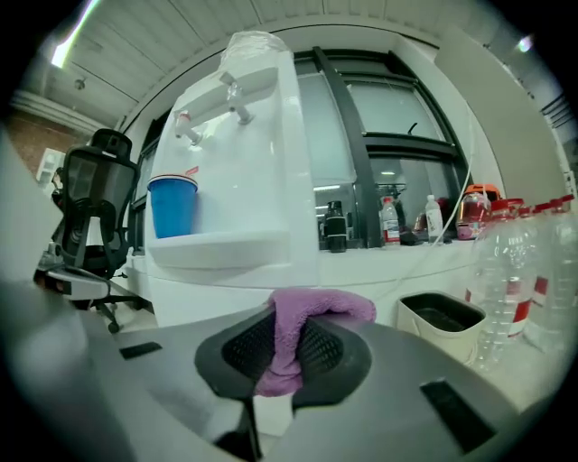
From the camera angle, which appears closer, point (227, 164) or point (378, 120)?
point (227, 164)

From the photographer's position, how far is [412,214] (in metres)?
0.804

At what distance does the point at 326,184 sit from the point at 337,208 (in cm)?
25.4

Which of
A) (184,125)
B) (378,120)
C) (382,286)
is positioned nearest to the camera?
(184,125)

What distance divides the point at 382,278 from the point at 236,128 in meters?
0.543

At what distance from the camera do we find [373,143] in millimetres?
662

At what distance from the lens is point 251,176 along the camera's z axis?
0.541 ft

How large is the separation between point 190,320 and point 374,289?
48.3 cm

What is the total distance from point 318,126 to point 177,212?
3.408 ft

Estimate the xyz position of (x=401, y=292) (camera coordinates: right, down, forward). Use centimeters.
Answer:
(37.8, 19.2, 36.5)

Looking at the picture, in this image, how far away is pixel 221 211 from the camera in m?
0.170

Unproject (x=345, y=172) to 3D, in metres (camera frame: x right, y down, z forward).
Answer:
(0.337, -0.383, 0.749)

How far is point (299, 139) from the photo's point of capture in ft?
0.423

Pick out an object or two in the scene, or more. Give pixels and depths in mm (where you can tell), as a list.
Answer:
- cloth (298, 328)
- dispenser (253, 198): 160 mm

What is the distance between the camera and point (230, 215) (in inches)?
6.53

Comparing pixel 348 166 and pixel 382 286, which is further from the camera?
pixel 348 166

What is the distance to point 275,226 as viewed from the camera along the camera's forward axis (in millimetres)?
149

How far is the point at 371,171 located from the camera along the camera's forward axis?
0.637 metres
